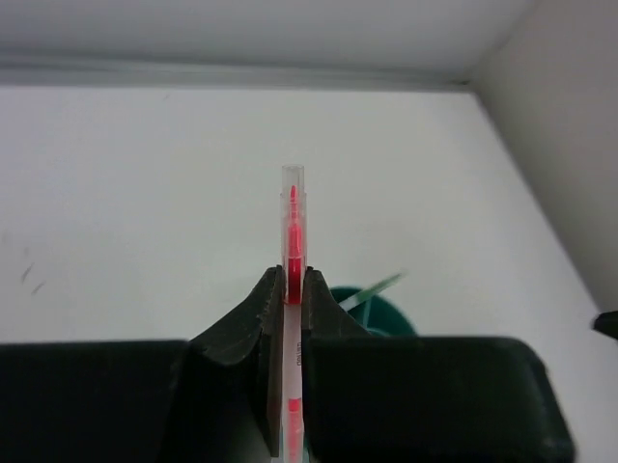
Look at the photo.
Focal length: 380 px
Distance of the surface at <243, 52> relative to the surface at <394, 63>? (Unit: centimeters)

29.4

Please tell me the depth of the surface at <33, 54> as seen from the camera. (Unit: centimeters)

42.5

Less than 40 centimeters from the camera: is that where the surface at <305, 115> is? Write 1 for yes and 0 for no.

0

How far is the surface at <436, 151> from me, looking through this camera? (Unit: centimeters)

60.5

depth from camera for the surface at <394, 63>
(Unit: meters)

0.701

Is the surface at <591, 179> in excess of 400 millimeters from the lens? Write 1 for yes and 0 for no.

1

